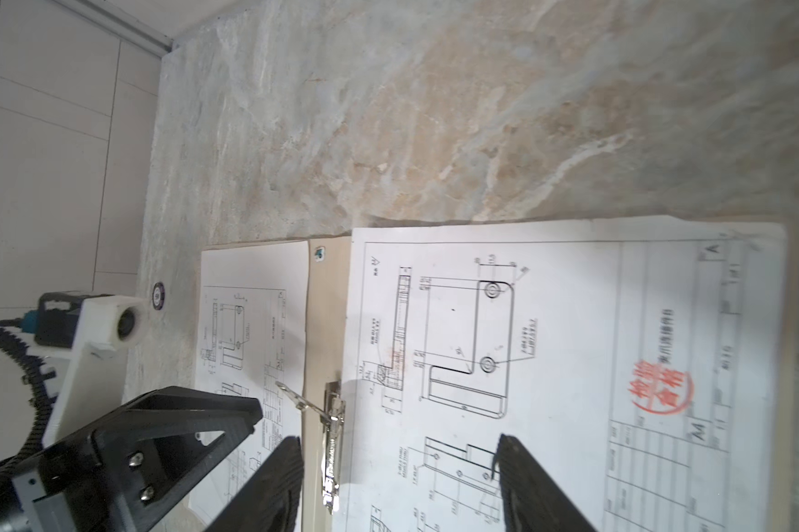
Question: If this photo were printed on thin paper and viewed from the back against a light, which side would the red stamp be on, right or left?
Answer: left

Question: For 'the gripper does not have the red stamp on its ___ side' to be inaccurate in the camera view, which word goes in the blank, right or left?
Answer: right

